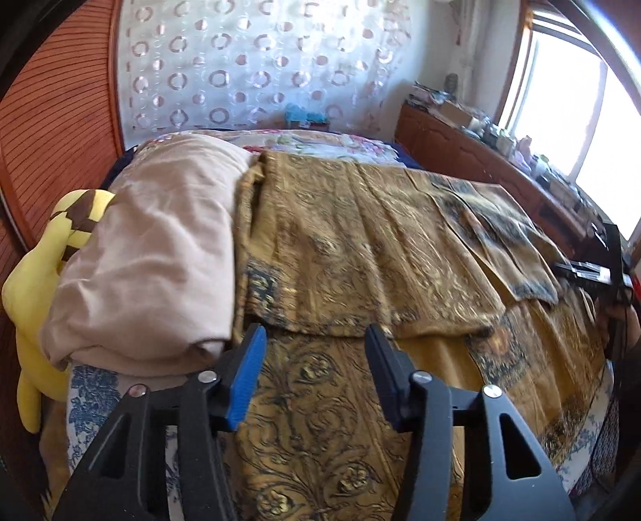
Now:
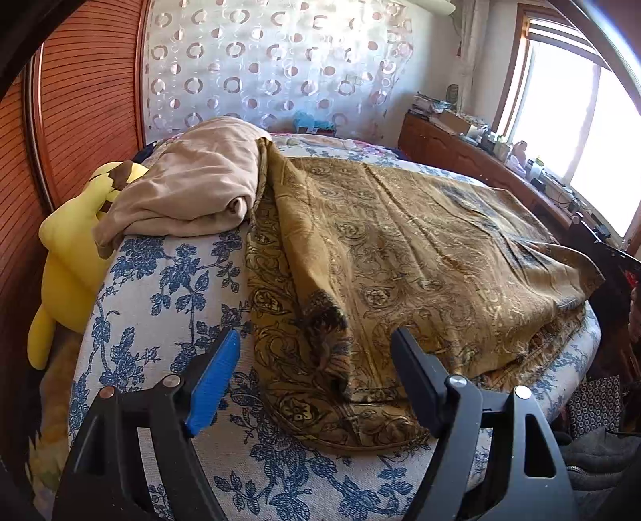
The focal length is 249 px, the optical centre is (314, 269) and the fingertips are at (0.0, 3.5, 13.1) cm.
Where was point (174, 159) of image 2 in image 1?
[118, 222]
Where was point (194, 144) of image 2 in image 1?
[144, 192]
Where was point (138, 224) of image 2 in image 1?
[82, 353]
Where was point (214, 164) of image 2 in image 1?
[163, 250]
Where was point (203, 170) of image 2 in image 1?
[146, 267]
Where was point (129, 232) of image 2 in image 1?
[75, 358]
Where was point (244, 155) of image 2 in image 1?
[210, 216]
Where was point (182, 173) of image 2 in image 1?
[119, 271]
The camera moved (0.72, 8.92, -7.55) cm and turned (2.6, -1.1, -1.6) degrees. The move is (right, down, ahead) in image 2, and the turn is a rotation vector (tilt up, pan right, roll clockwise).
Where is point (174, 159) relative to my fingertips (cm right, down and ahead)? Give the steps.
Match in image 1: (118, 222)
Lens distortion: too large to triangulate
Depth by eye ≈ 22.4 cm
Right of the camera ≈ -15.5 cm
Down from the camera ≈ -12.2 cm
From the fingertips = (right, down, depth) - fingertips = (-15.5, -12.2, 22.4) - (0.0, 3.5, 13.1) = (-15.5, -15.7, 9.3) cm
Between the fingers? no
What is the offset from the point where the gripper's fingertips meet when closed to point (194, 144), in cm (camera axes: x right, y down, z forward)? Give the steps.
Match in image 1: (144, 192)
Lens distortion: too large to triangulate
Depth by eye ≈ 24.3 cm
Right of the camera ≈ -14.3 cm
Down from the camera ≈ -14.8 cm
From the fingertips = (right, down, depth) - fingertips = (-14.3, -14.8, 24.3) - (0.0, 3.5, 13.1) = (-14.3, -18.3, 11.2) cm
Between the fingers? no
